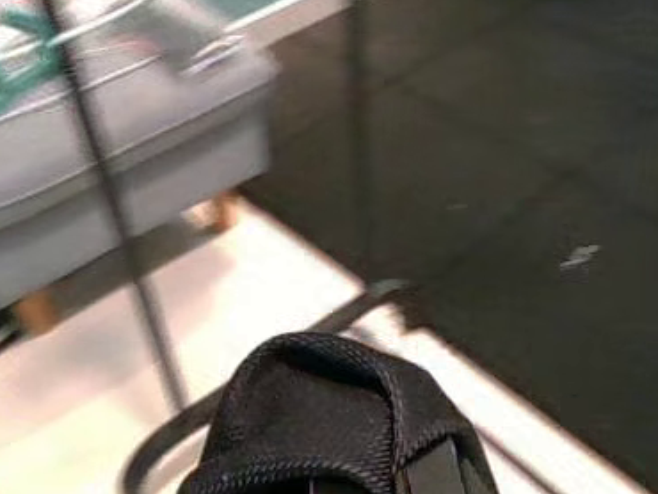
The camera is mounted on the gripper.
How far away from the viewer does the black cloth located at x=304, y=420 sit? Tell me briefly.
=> 91 mm from the camera.
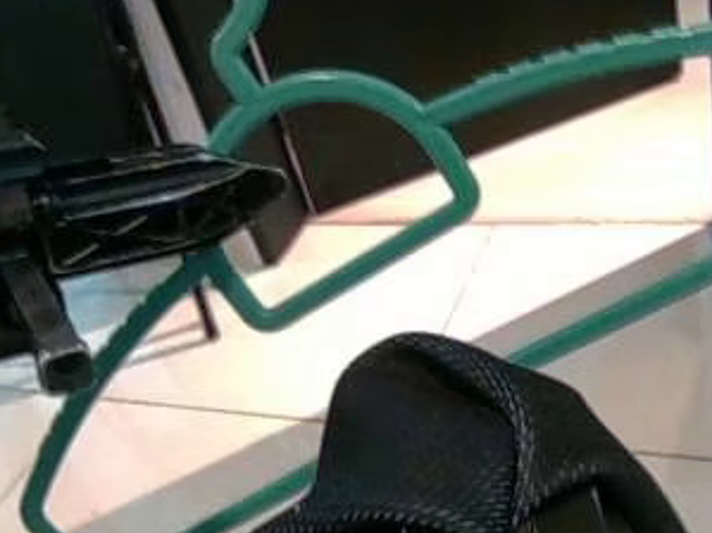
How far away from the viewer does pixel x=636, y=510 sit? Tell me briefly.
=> 83 mm from the camera.
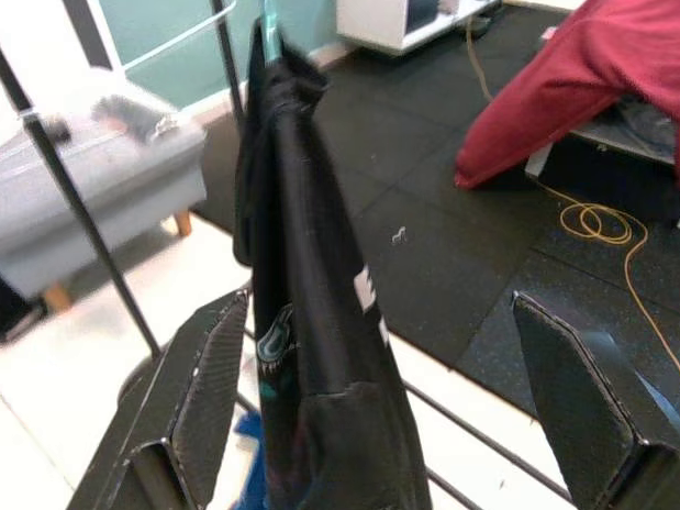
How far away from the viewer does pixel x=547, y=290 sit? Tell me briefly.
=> 1036 mm from the camera.
